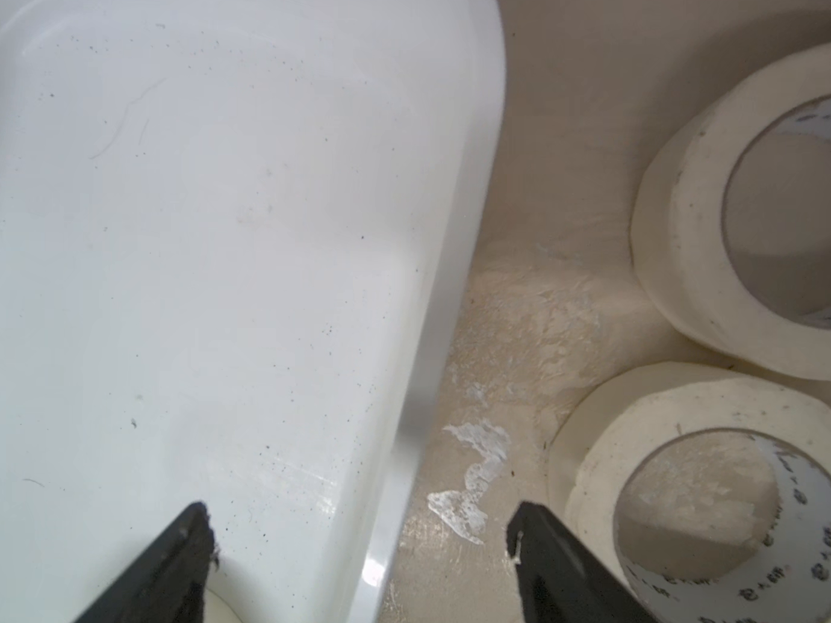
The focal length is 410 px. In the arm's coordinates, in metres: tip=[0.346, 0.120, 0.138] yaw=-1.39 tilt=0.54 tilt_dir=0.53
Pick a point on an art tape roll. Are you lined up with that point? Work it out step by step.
Art tape roll: pixel (815, 601)
Going straight down, the gripper lands at: (389, 478)
Gap right in the picture ~ 0.157 m
Gap up in the picture ~ -0.052 m
Picture right, in the arm's axes = (cos(yaw), sin(yaw)) = (cos(-1.39), sin(-1.39)) = (0.180, -0.984)
Picture up, in the arm's axes = (-sin(yaw), cos(yaw)) = (0.984, 0.180)
Move = gap right * picture right + gap up * picture up = 0.157 * (0.180, -0.984) + (-0.052) * (0.984, 0.180) = (-0.023, -0.164) m
Target = tip + move = (0.346, 0.120) + (-0.023, -0.164) = (0.323, -0.044) m
Length of the move = sqrt((-0.023)**2 + (-0.164)**2) = 0.166 m
Lined up (within 0.02 m)? 0.166 >= 0.02, so no
